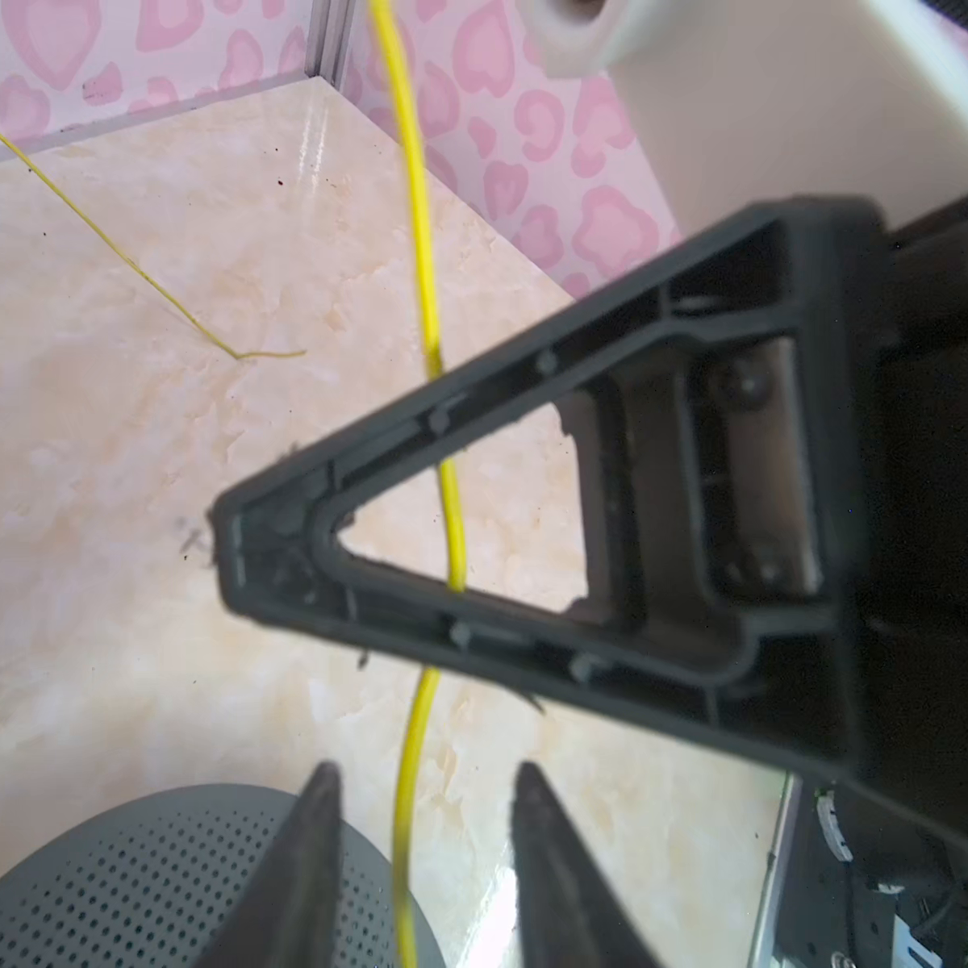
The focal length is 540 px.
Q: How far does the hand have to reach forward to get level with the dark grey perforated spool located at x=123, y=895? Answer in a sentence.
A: Along the tool axis, the dark grey perforated spool located at x=123, y=895 sits beyond the tool tip by 0.050 metres.
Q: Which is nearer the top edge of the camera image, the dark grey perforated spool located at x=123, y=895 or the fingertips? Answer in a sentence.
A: The fingertips are nearer the top of the camera image than the dark grey perforated spool located at x=123, y=895.
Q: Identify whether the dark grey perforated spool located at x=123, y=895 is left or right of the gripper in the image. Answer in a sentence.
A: The dark grey perforated spool located at x=123, y=895 is positioned to the gripper's left.
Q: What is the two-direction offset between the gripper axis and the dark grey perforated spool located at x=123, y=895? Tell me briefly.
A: You'd move 0.104 metres left and 0.119 metres down.
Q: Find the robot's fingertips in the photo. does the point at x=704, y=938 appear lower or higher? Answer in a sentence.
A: The point at x=704, y=938 is lower in the photo.
